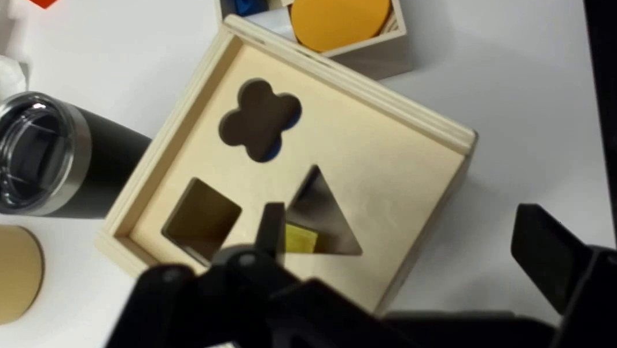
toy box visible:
1.
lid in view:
1.
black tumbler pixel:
(111, 160)
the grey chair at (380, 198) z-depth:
Not in frame.
